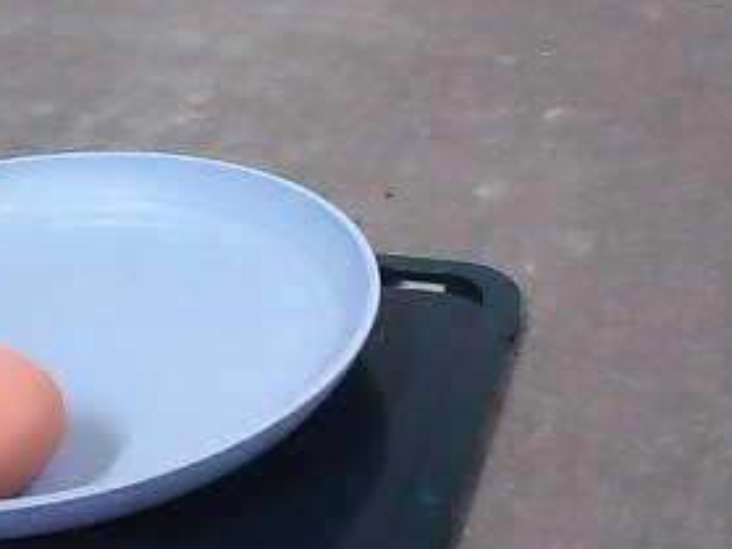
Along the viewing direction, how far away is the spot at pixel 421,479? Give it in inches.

roughly 12.2 in

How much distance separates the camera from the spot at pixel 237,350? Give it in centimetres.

roughly 36.2 cm

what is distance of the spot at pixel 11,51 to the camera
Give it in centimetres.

roughly 63.0 cm

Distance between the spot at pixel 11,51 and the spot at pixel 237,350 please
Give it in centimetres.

roughly 33.4 cm

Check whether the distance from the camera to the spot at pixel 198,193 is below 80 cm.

yes

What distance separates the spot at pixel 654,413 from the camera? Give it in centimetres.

roughly 34.5 cm

